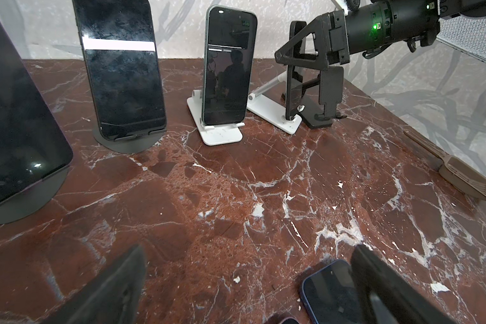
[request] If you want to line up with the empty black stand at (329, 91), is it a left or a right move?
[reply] Right, as far as I can tell.
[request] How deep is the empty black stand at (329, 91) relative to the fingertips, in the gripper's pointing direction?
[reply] 35 centimeters from the fingertips.
